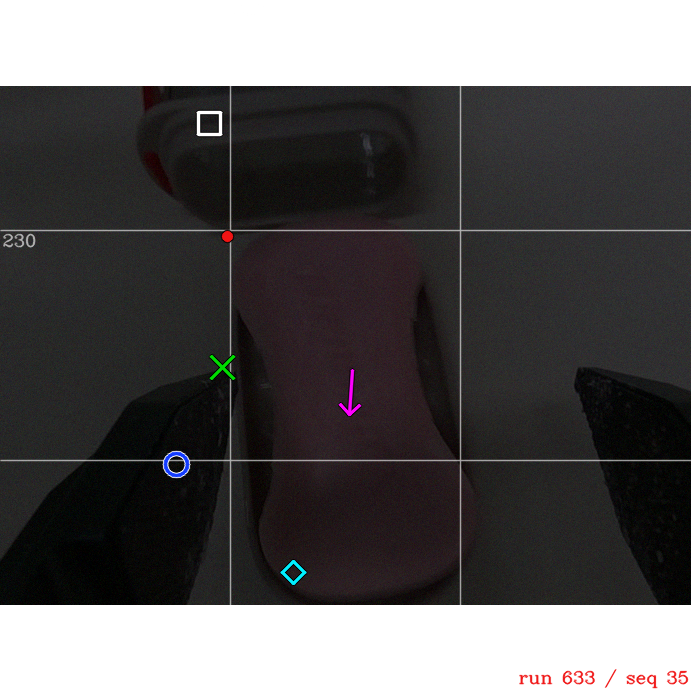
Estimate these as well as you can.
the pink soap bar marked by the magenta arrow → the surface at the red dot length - 6.9 centimetres
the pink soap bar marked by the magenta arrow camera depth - 9.9 centimetres
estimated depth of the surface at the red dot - 14.1 centimetres
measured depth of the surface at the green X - 12.4 centimetres
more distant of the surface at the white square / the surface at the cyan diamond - the surface at the white square
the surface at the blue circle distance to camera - 7.1 centimetres
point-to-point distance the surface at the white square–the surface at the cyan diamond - 9.9 centimetres
